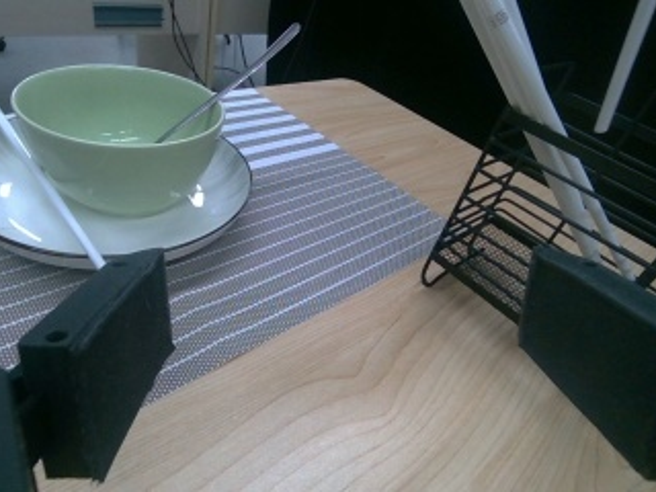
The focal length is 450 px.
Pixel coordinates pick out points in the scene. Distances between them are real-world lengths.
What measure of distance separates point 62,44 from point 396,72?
5.120 ft

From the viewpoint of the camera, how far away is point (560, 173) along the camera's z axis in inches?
8.71

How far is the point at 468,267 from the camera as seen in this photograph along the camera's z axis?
0.334 meters

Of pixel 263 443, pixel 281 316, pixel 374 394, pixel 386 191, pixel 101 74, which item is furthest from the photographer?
pixel 386 191

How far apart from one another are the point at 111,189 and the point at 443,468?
0.743ft

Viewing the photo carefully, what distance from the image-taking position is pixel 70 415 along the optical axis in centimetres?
6.2

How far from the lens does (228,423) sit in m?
0.201

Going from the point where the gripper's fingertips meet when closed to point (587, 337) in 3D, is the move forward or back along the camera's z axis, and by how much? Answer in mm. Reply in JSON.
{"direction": "back", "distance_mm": 42}

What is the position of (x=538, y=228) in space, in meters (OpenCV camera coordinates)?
(0.187, -0.016, 0.410)

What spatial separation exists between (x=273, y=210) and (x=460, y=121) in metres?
0.953

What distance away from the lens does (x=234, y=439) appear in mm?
197

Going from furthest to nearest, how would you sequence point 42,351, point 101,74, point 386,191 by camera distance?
point 386,191
point 101,74
point 42,351

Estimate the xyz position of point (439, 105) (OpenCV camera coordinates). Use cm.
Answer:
(29.5, -37.5, 120.6)

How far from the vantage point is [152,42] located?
170.4 cm

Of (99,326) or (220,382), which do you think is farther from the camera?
(220,382)

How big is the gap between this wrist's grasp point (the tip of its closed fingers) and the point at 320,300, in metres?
0.165

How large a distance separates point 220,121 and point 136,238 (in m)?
0.089

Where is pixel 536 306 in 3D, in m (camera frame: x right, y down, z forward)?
(0.038, 0.011, 0.084)

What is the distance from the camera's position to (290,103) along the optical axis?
503mm

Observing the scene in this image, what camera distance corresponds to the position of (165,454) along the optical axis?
184 millimetres

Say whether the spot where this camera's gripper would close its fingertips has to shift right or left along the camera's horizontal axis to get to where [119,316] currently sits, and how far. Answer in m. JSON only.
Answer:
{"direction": "left", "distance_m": 0.037}

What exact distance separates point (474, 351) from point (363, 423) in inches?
3.65

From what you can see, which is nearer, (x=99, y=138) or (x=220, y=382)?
(x=220, y=382)

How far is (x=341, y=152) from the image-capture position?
43.6 cm

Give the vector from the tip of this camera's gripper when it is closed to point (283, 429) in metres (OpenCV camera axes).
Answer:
(-0.023, 0.078, 0.092)

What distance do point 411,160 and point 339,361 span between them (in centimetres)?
27.1

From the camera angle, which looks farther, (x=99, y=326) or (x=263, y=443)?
(x=263, y=443)
